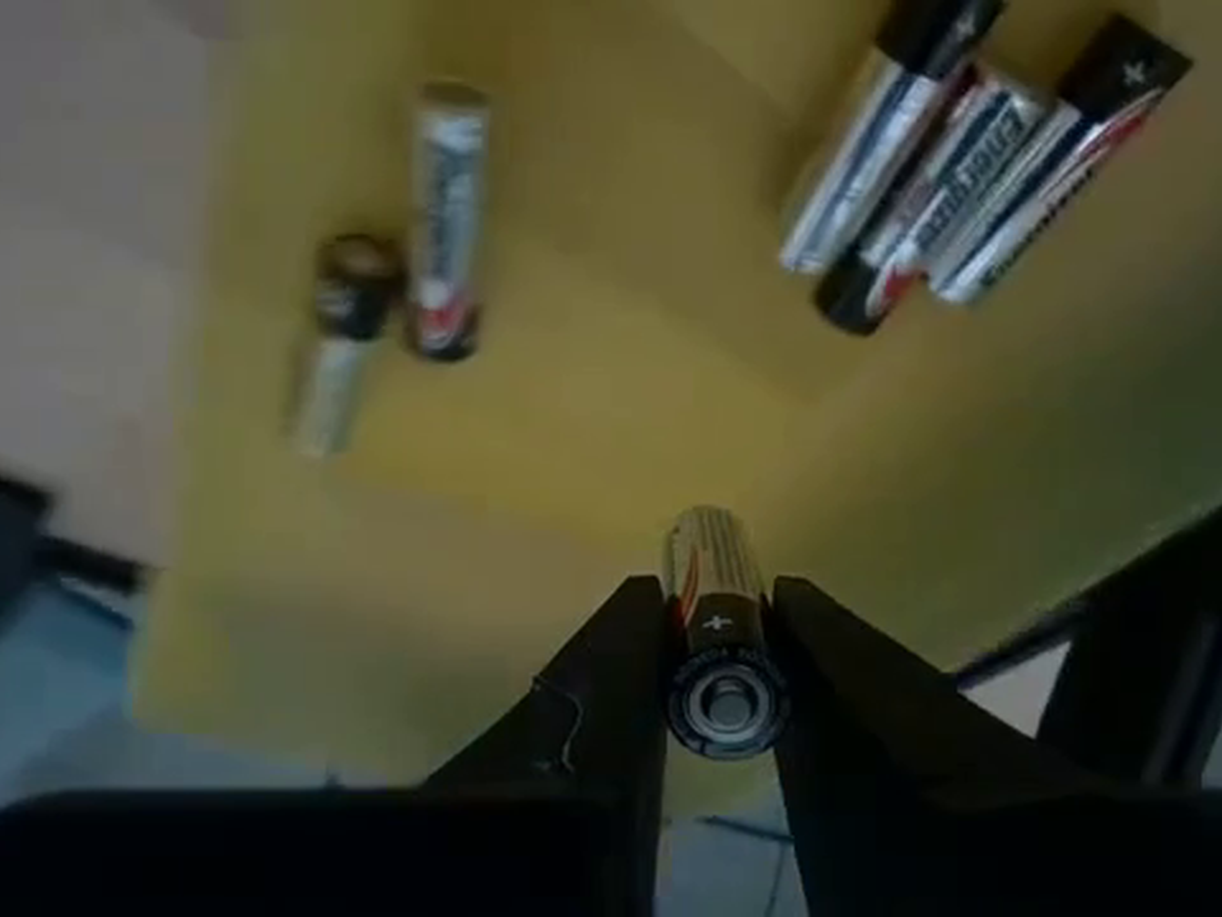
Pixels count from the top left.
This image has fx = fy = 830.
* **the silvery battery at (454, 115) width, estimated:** 1.1 cm
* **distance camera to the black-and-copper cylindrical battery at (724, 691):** 8.2 cm
